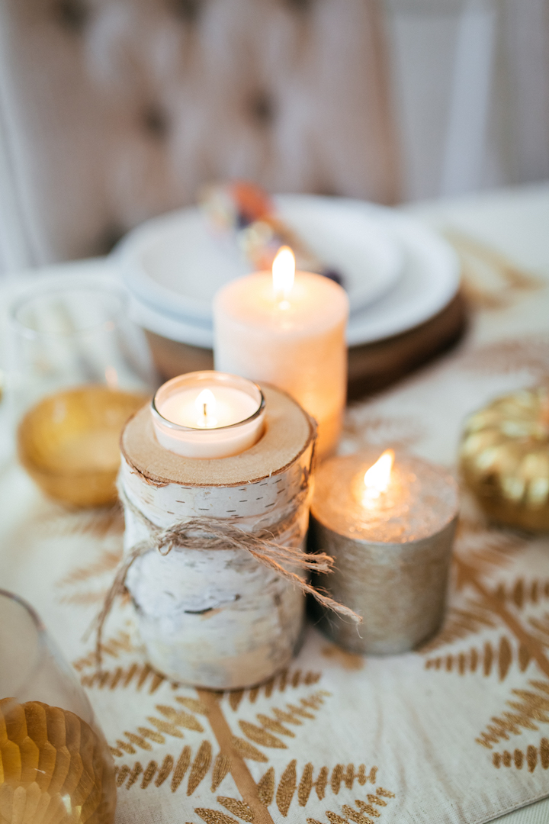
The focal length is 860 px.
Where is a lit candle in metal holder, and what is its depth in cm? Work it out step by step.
Pixel: (385, 546)
Edge pixels: (382, 455), (389, 651)
Span in pixels = √((389 - 382)² + (651 - 455)²) = 196 px
Actual span ≈ 9.5 cm
Distance = focal length × actual span / span in pixels = 860 × 9.5 / 196 = 41.7 cm
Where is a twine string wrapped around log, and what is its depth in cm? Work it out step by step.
Pixel: (224, 541)
Edge pixels: (130, 553), (332, 560)
Span in pixels = √((332 - 130)² + (560 - 553)²) = 202 px
Actual span ≈ 8.8 cm
Distance = focal length × actual span / span in pixels = 860 × 8.8 / 202 = 37.5 cm
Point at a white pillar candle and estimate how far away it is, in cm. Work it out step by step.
Pixel: (287, 339)
Edge pixels: (248, 276), (340, 431)
Span in pixels = √((340 - 248)² + (431 - 276)²) = 180 px
Actual span ≈ 9.3 cm
Distance = focal length × actual span / span in pixels = 860 × 9.3 / 180 = 44.4 cm
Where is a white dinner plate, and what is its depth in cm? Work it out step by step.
Pixel: (381, 314)
Edge pixels: (144, 326), (457, 265)
Span in pixels = √((457 - 144)² + (326 - 265)²) = 319 px
Actual span ≈ 24.9 cm
Distance = focal length × actual span / span in pixels = 860 × 24.9 / 319 = 67.1 cm
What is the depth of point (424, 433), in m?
0.580
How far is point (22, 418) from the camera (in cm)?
51.2
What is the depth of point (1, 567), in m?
0.482
